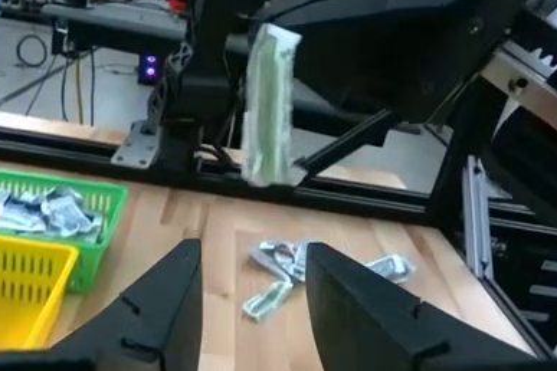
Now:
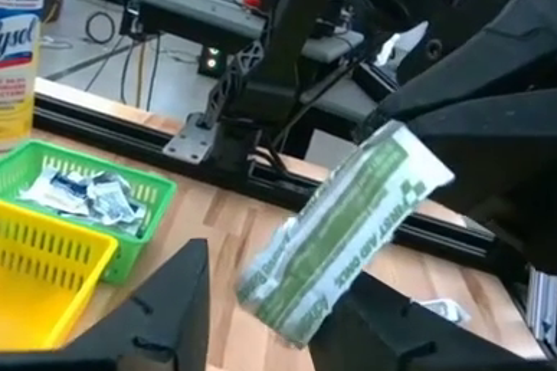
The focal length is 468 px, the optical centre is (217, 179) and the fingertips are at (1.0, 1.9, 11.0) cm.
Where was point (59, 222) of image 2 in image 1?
[18, 240]
